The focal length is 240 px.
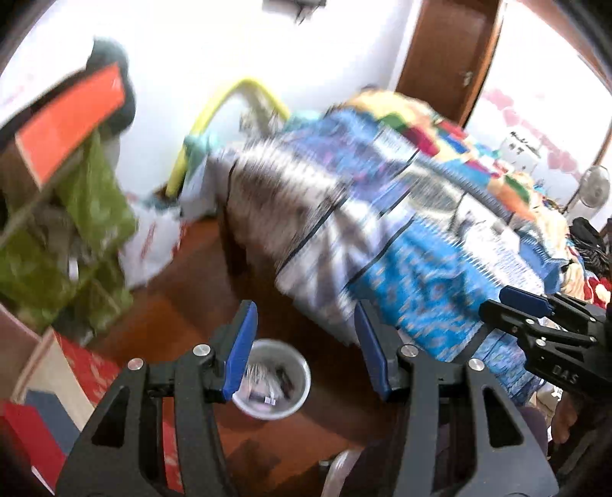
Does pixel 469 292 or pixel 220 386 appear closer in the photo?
pixel 220 386

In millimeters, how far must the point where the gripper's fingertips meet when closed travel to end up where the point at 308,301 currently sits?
298

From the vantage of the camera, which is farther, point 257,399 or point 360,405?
point 360,405

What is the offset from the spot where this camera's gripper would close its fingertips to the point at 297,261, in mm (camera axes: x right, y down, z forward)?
(-15, -10, 257)

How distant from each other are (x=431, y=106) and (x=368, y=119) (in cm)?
229.7

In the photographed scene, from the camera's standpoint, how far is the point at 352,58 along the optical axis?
1.447 m

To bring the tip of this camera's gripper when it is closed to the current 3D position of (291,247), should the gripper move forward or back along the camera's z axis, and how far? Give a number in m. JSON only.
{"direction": "forward", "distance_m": 0.260}

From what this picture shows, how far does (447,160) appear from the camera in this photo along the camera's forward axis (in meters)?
0.673

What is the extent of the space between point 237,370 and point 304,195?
12.45 inches

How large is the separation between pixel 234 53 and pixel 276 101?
1.256 feet

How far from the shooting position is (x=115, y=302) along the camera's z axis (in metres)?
0.566

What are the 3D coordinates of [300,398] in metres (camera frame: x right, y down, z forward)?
(-0.012, 0.335, 0.440)

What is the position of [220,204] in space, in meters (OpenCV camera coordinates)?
(-0.203, -0.100, 0.529)

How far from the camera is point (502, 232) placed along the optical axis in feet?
1.536

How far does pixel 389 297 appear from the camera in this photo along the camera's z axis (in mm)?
366

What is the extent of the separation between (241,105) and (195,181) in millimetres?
819

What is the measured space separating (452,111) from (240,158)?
286.3cm

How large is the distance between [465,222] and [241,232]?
1.695 feet

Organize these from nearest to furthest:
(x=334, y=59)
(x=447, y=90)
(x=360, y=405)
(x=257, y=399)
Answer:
(x=257, y=399) < (x=360, y=405) < (x=334, y=59) < (x=447, y=90)

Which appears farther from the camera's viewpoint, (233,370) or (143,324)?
(143,324)

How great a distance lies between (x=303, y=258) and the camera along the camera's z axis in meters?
0.387

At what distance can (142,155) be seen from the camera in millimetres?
743

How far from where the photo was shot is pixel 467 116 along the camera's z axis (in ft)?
5.123

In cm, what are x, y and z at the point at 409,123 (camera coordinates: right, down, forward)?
(38.1, -45.7, 72.6)

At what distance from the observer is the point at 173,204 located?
0.917m

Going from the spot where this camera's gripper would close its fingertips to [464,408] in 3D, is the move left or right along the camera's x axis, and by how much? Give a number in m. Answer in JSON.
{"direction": "right", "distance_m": 0.055}

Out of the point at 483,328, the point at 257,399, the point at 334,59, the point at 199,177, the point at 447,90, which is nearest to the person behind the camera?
the point at 483,328
